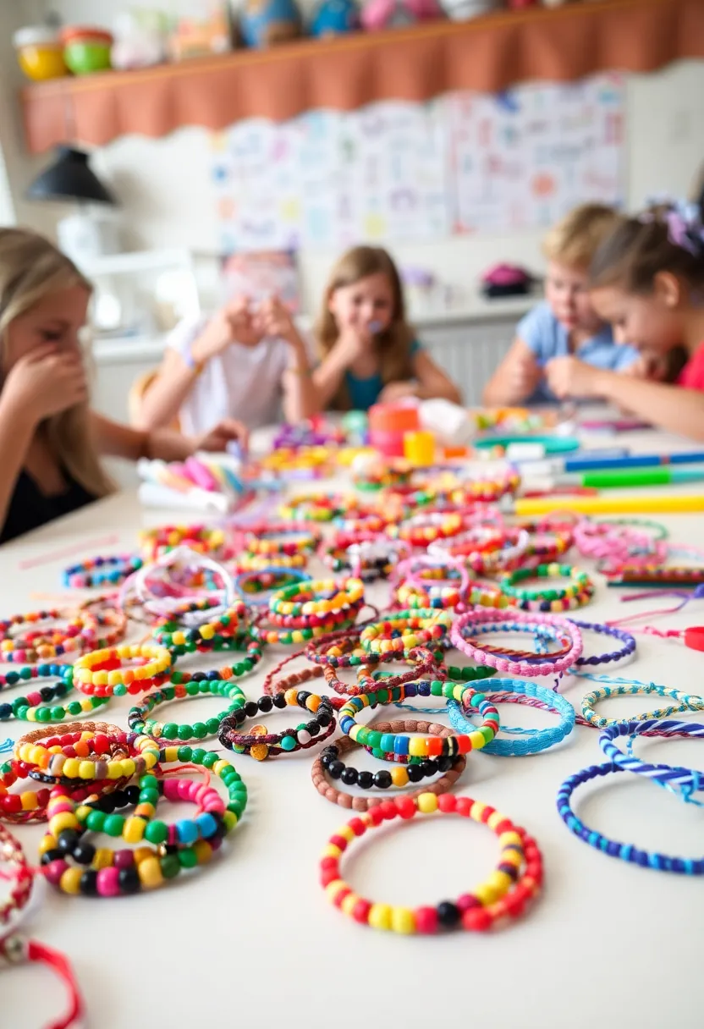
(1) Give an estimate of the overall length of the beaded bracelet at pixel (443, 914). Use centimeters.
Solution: 7.7
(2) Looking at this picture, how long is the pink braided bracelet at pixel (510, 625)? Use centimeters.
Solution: 6.8
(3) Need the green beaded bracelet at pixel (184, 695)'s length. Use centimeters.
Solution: 5.5
